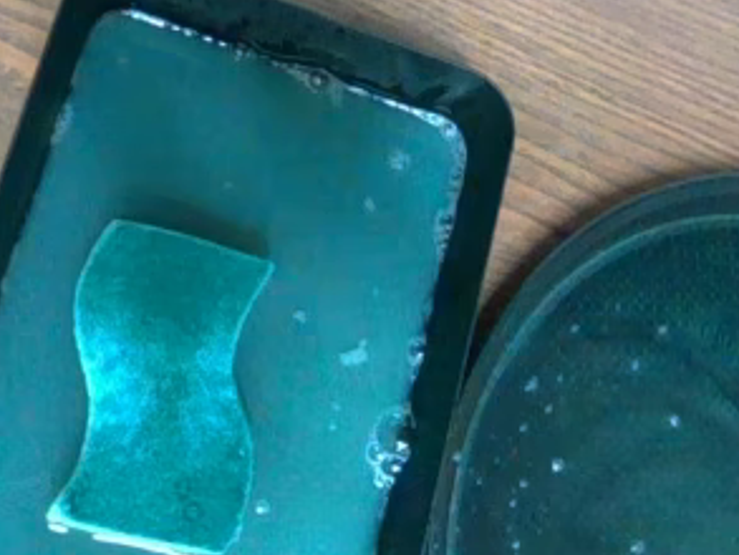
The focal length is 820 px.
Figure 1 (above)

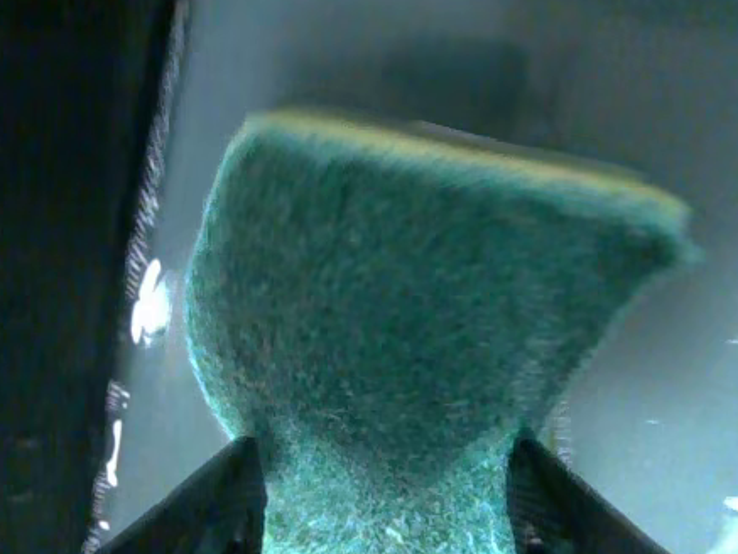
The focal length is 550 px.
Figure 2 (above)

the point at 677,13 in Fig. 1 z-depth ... 17 inches
